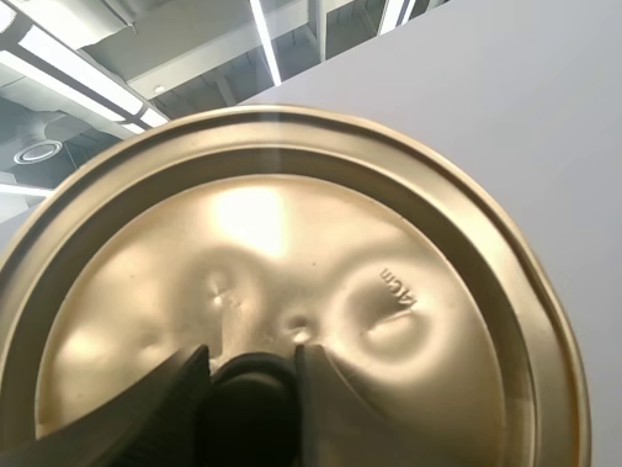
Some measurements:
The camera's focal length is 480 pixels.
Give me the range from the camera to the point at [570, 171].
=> 8.3 in
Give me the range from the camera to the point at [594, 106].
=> 8.5 in
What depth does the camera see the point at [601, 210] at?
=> 8.1 in
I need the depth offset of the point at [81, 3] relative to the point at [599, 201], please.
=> 12.2 in
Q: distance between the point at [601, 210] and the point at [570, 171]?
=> 0.8 in
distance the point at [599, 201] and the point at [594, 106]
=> 1.7 in
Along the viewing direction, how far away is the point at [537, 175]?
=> 8.4 in
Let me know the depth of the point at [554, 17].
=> 8.9 in
